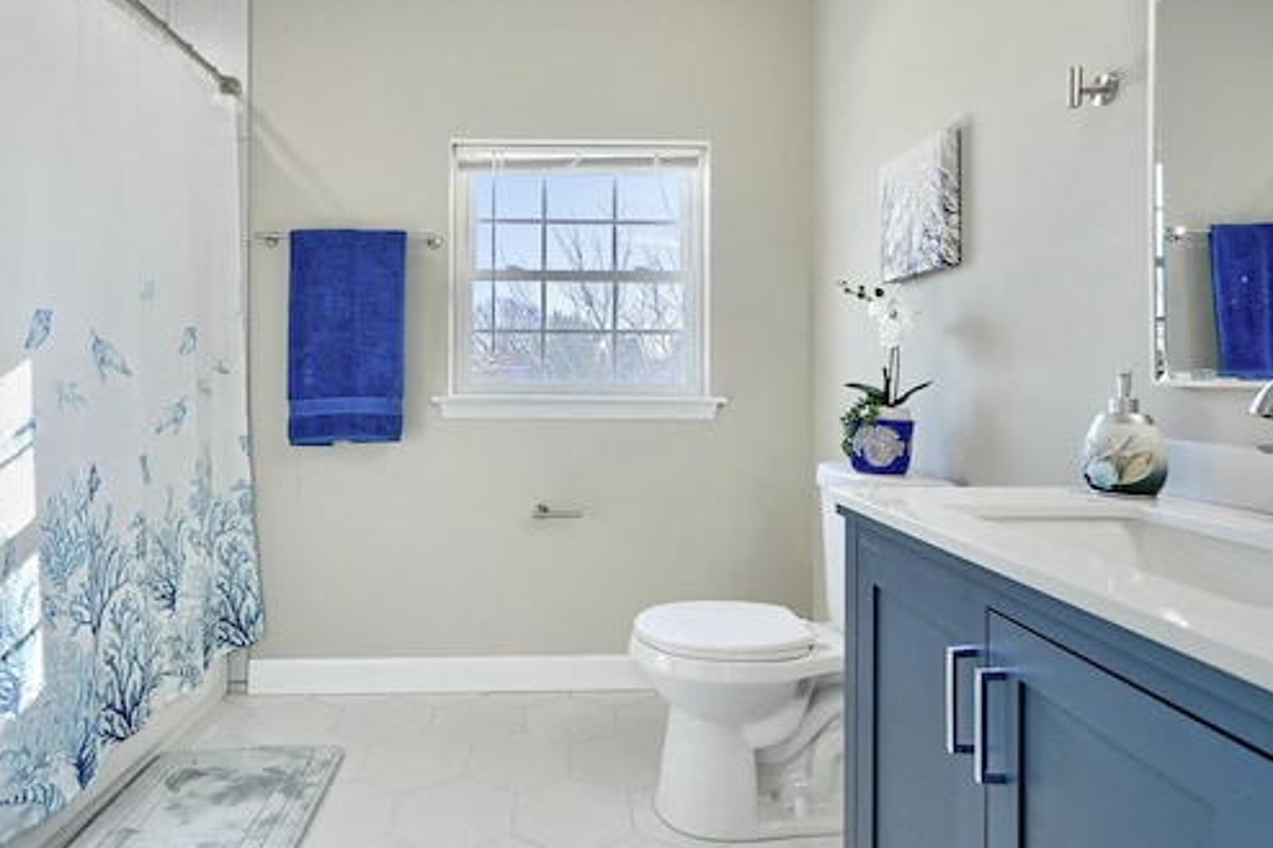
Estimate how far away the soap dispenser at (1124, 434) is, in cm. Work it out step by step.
Edge pixels: (1124, 372), (1124, 494)
True span ≈ 16.5 cm
Span in the image = 494 - 372 = 122 px
Focal length ≈ 760 px
Depth = focal length · true span / span in the image = 760 · 16.5 / 122 = 102.8 cm
